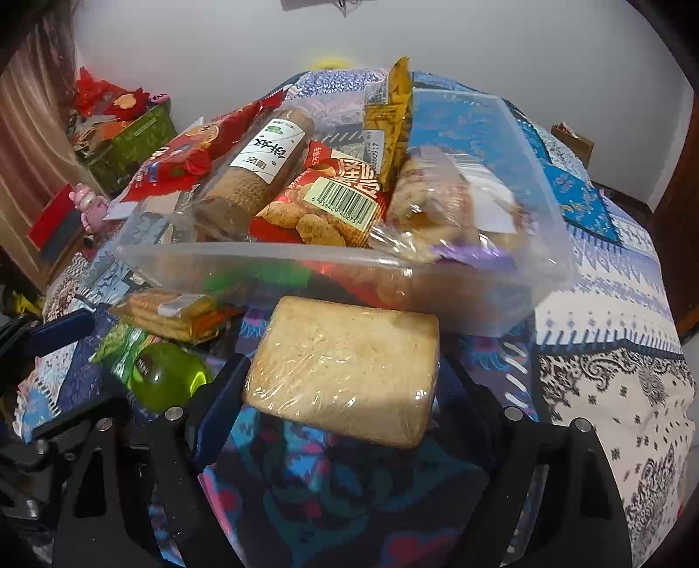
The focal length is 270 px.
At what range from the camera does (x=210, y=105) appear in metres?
1.096

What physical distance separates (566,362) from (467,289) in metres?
0.097

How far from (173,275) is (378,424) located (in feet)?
0.455

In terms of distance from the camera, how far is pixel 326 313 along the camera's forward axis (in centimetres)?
11.5

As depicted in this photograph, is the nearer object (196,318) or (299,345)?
(299,345)

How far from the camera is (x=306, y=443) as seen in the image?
4.44 inches

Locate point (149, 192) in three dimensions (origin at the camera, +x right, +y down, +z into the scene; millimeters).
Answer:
(-120, -61, 129)

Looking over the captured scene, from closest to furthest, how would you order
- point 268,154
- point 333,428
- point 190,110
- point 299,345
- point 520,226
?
point 520,226 < point 333,428 < point 299,345 < point 268,154 < point 190,110

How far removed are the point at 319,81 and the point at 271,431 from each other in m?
0.458

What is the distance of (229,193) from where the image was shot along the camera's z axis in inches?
4.56

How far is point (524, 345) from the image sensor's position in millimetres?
125

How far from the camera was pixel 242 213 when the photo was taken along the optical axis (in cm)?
11.9

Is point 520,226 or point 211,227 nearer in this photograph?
point 520,226

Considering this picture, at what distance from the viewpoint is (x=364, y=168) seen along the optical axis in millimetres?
136

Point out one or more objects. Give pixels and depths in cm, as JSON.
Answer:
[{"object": "wrapped bread block", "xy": [344, 367], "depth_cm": 9.9}, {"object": "bin", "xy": [542, 209], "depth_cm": 9.1}, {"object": "yellow packet", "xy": [388, 117], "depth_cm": 10.6}, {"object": "brown biscuit roll", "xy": [258, 171], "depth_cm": 12.5}, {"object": "barcode", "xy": [331, 196], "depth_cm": 12.8}]

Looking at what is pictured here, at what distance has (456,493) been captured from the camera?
8.5 cm

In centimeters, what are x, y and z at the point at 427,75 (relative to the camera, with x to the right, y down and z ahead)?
(15.8, -39.2, 36.0)

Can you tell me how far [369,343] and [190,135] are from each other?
0.630ft
